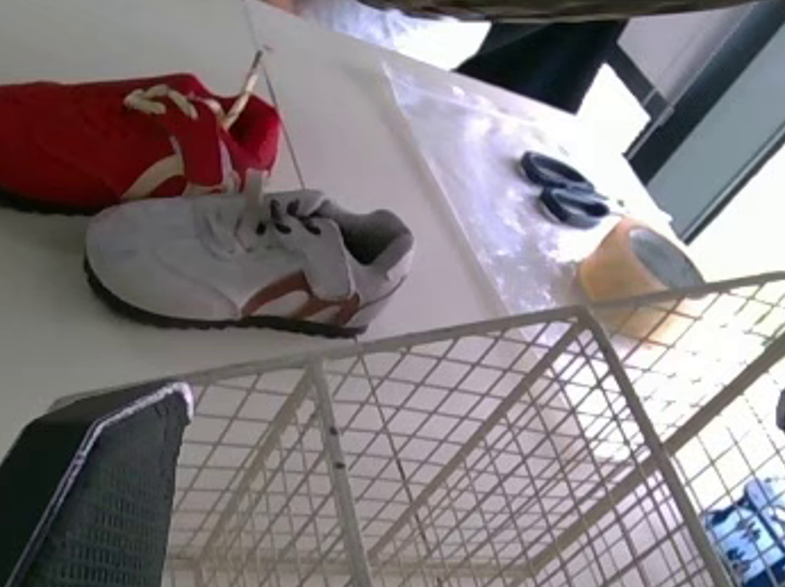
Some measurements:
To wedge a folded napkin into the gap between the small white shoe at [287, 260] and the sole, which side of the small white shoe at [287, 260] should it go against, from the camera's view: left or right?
left
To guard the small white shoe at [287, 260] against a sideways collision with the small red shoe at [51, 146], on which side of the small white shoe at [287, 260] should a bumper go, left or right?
left
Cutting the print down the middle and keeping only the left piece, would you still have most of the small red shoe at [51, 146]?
yes
